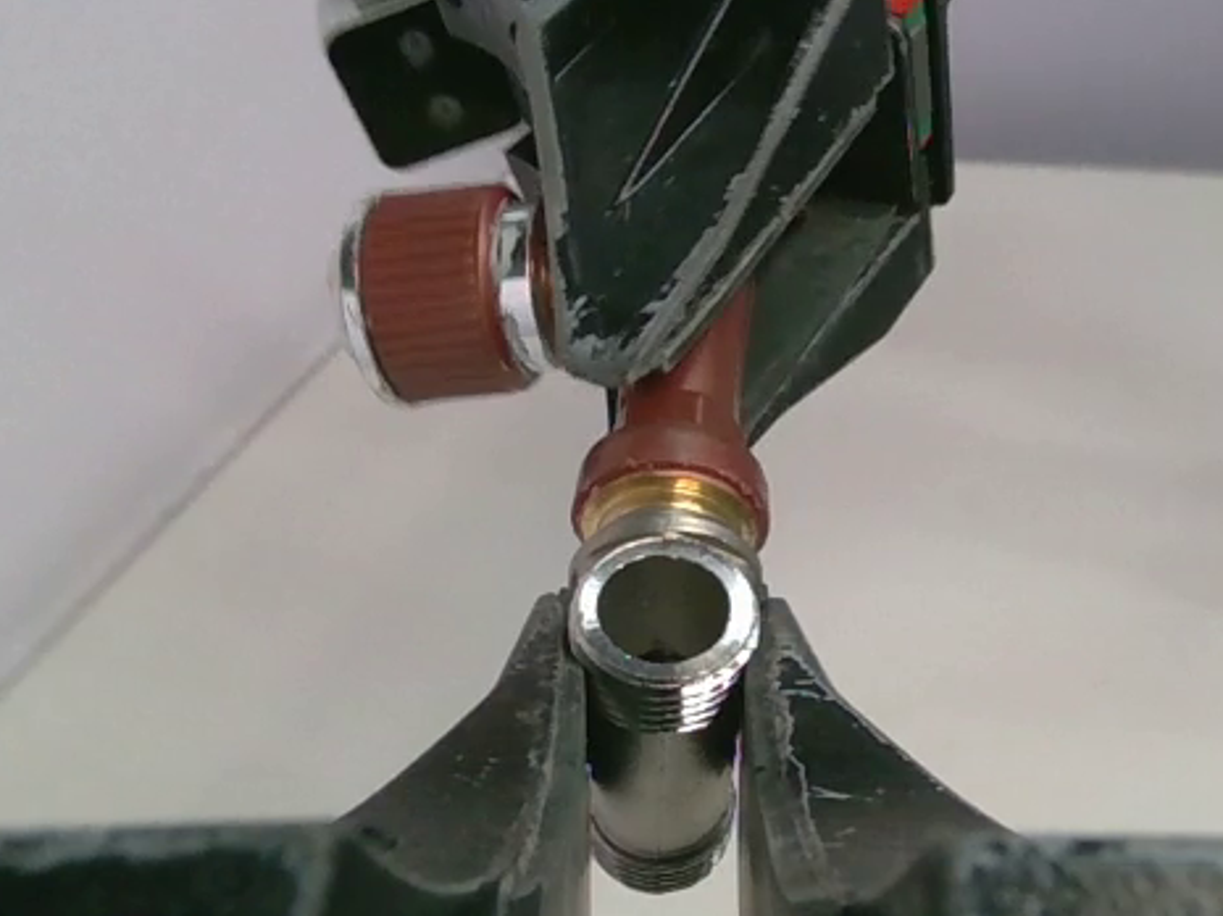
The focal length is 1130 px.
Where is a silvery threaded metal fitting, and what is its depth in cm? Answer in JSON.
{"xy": [661, 611], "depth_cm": 13.2}
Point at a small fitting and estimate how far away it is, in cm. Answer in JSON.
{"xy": [437, 264], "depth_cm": 18.6}
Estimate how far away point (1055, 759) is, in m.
0.450
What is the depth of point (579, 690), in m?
0.111
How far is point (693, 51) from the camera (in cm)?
18.6
